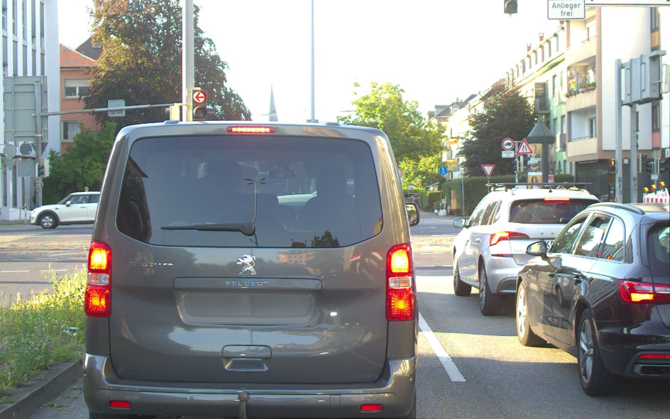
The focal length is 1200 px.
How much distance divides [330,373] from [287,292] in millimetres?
479

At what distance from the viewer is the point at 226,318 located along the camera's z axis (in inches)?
246

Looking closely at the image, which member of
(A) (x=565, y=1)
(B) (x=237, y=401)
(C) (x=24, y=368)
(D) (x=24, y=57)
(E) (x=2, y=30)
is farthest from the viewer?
(D) (x=24, y=57)

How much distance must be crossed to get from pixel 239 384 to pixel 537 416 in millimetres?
2728

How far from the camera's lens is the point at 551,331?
10518 millimetres

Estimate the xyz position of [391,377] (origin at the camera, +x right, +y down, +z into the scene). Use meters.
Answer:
(0.31, 0.90, 6.27)

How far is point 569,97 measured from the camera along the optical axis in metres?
76.3

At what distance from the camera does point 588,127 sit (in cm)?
7415

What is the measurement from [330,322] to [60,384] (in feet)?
10.6

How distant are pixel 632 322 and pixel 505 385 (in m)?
1.55

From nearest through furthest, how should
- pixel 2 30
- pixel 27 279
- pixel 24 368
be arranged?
1. pixel 24 368
2. pixel 27 279
3. pixel 2 30

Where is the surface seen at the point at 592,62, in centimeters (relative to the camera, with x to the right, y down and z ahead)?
(1576, -860, 7263)

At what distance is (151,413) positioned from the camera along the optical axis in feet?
20.4

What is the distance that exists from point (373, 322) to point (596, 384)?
3034 millimetres

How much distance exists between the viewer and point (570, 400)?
8908 mm

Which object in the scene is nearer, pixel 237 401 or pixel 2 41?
pixel 237 401

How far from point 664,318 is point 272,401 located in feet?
10.3

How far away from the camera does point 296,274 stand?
6.26 m

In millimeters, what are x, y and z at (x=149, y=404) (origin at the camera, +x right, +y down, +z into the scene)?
(-949, 1028, 6205)

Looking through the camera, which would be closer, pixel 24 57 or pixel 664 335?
pixel 664 335

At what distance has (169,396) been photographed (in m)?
6.24

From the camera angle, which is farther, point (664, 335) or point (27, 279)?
point (27, 279)

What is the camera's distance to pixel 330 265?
6260mm
